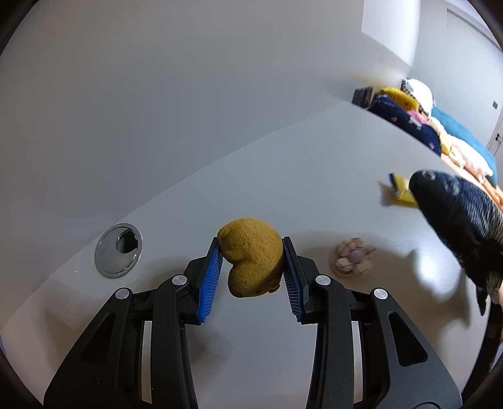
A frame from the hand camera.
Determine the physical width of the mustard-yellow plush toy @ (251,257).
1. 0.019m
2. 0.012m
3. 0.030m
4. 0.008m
3
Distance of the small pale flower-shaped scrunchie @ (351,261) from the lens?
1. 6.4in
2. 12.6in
1
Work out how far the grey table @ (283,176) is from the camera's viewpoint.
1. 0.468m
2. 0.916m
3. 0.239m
3
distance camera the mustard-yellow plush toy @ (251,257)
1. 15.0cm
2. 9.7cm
2
